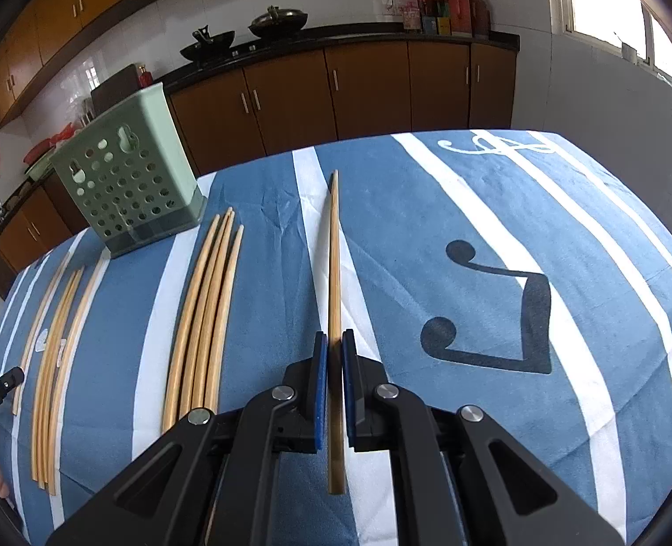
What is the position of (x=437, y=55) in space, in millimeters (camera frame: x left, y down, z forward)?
(-523, -1117, 998)

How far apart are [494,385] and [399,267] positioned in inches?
3.82

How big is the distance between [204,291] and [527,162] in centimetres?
38.1

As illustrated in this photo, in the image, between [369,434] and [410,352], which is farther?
[410,352]

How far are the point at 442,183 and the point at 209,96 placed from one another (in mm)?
1266

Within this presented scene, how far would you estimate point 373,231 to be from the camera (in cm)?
20.5

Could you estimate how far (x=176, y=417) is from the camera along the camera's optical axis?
0.403 ft

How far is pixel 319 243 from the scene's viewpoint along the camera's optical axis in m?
0.203

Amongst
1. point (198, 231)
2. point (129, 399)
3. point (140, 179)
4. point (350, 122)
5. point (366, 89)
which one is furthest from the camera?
point (350, 122)

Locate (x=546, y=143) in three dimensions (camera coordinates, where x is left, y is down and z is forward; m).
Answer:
(-0.343, -0.210, 0.307)

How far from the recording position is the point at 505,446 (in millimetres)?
46

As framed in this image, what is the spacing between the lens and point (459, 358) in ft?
0.429

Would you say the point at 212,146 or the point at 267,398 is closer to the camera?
the point at 267,398

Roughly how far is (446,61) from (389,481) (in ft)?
5.307

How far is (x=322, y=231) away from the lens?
21.1 cm

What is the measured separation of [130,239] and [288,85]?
46.22 inches

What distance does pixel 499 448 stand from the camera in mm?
47

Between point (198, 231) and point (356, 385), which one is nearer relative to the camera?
point (356, 385)

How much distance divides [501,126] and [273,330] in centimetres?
189.2

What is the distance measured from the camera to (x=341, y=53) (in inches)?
37.95

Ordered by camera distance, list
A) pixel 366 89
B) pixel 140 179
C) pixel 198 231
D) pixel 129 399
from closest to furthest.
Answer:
pixel 129 399, pixel 140 179, pixel 198 231, pixel 366 89

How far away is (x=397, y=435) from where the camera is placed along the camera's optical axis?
0.057 metres

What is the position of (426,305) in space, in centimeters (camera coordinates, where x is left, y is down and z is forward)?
(-5.4, 1.9, 15.6)
